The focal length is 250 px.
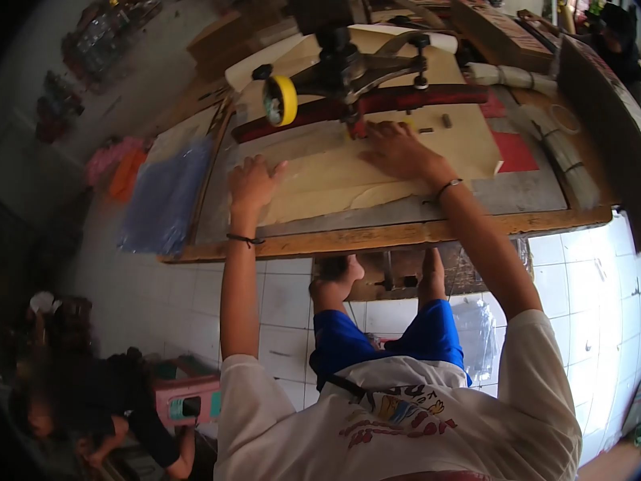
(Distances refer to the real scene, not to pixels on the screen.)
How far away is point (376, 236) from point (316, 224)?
4.01 inches

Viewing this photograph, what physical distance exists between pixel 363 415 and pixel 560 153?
0.58 meters

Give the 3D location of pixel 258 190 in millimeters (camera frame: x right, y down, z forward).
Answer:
(-107, -84, 406)

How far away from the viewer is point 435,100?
0.34m

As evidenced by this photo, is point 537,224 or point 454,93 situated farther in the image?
point 454,93

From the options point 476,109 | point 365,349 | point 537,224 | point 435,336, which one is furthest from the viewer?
point 365,349

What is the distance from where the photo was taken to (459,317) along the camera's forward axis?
980 mm

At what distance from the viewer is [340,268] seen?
122.4cm

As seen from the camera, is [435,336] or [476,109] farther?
[435,336]

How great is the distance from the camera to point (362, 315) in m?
1.15

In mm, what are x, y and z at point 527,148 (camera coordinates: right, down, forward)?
(389, -175, 317)

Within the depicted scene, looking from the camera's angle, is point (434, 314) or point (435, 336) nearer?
point (435, 336)

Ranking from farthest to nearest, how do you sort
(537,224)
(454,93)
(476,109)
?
(476,109) > (454,93) > (537,224)

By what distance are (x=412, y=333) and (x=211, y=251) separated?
54.1 cm

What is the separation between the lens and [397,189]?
1.235 ft

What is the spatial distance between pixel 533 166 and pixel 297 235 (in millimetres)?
452

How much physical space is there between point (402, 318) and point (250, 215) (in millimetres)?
975

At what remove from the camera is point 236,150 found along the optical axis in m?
0.53

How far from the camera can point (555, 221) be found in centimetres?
27.1

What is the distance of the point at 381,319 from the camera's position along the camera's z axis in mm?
1131

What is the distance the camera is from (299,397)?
109.4 cm

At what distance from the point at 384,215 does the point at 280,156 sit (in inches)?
9.53

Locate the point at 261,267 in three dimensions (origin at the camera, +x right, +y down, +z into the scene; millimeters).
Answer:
(-345, 157, 1404)
